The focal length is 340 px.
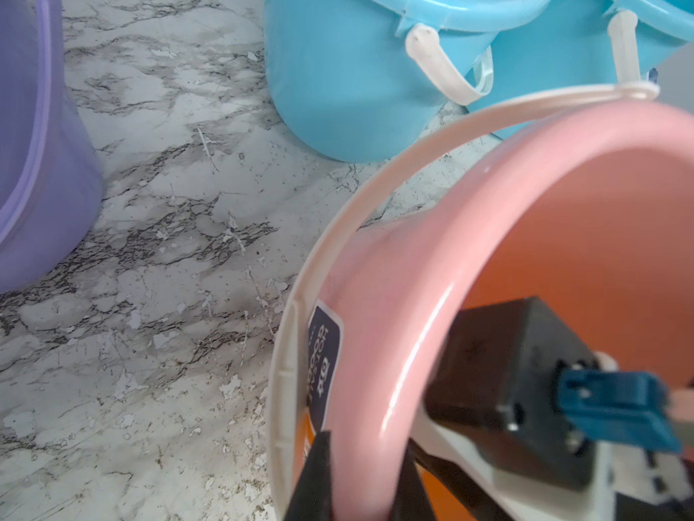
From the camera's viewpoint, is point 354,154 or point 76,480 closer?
point 76,480

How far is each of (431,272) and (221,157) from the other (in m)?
0.290

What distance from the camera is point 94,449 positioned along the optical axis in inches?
8.77

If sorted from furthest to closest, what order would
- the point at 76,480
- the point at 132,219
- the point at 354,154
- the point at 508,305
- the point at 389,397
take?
the point at 354,154 > the point at 132,219 > the point at 76,480 > the point at 508,305 > the point at 389,397

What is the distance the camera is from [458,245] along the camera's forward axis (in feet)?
0.224

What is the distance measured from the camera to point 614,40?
0.837ft

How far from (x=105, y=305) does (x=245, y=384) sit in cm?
11.5

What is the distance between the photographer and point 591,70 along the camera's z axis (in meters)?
0.293

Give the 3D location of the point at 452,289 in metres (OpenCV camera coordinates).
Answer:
(0.021, 0.005, 0.068)

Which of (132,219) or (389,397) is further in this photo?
(132,219)

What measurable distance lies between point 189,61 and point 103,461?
0.324 meters

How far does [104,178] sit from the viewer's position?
0.276 metres

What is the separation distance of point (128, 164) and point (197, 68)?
0.387 ft

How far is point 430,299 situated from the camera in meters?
0.067

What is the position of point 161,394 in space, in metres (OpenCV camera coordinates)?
(-0.131, 0.088, 0.242)

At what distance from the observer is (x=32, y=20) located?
143mm

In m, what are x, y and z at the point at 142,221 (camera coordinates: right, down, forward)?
(-0.164, -0.029, 0.273)

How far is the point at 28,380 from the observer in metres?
0.224

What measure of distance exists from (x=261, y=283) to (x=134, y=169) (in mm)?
139

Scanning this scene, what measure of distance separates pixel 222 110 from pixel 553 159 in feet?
1.054

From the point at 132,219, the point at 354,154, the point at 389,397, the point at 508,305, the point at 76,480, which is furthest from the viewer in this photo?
the point at 354,154

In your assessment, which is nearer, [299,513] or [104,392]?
[299,513]

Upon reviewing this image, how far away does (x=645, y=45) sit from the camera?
26.7cm
